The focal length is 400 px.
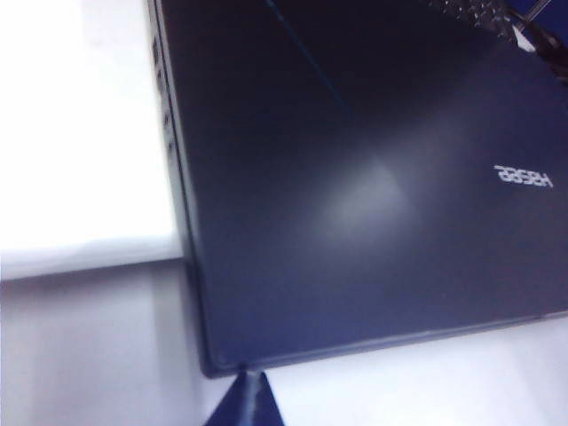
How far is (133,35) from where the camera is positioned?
6.73 inches

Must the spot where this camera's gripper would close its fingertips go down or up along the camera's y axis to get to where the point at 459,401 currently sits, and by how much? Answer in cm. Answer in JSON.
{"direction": "down", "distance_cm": 2.9}

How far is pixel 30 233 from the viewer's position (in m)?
0.11

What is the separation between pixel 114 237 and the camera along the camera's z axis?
4.63 inches

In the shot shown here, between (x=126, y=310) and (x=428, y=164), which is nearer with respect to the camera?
(x=126, y=310)

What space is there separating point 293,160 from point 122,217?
2.51 inches

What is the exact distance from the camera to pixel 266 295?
4.68 inches

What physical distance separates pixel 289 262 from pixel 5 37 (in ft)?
0.42

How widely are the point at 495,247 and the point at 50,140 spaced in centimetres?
18.2

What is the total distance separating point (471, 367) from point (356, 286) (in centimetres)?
6.4

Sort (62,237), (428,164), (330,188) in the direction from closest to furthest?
1. (62,237)
2. (330,188)
3. (428,164)

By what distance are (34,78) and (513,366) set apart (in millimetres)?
212

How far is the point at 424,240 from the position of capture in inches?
6.42

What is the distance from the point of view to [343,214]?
14.9cm

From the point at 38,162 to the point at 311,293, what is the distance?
9.1 centimetres

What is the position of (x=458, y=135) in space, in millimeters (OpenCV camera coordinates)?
(93, -44, 225)

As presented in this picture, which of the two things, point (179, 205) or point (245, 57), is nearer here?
point (179, 205)

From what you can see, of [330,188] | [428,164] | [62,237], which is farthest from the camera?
[428,164]

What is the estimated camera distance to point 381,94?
20.8cm

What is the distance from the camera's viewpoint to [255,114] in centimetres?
15.6

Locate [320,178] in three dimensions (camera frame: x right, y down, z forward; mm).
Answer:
(11, -14, 154)

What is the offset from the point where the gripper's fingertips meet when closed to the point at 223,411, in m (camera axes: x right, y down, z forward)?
(-0.004, 0.000, -0.016)

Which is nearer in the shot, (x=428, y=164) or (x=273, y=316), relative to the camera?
(x=273, y=316)

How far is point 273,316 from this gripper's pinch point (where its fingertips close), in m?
0.02

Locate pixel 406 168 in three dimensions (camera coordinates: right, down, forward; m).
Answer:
(0.053, -0.021, 0.184)

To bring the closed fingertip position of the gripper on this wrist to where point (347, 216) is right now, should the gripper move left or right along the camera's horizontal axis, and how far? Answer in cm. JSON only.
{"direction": "right", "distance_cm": 3.0}

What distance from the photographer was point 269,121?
0.16 m
